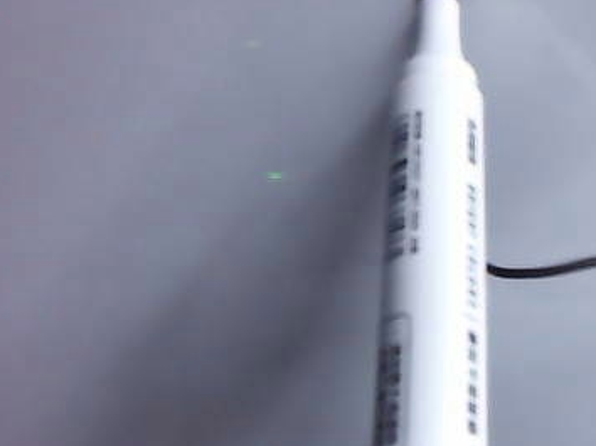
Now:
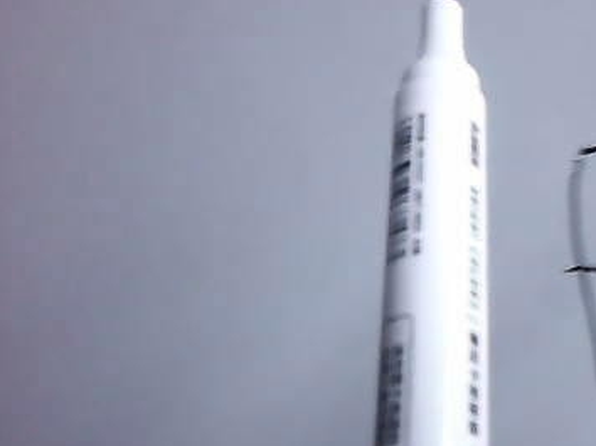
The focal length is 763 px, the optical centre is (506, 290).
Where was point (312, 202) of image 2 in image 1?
out of view
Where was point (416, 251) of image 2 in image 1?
moved
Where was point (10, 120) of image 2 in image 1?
out of view
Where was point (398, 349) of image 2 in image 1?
moved
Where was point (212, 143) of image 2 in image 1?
out of view
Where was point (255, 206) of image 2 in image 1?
out of view
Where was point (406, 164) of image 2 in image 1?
moved
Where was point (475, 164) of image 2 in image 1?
moved
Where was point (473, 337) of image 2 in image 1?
moved
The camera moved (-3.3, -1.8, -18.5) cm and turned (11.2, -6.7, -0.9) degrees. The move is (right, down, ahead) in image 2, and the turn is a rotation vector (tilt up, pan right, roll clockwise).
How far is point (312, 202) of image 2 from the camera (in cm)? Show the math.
Same point in image 1: out of view, so can't triangulate
Depth ≈ 35.0 cm
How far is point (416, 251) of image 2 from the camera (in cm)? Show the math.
Same point in image 1: it moved, so can't triangulate
Depth ≈ 10.3 cm
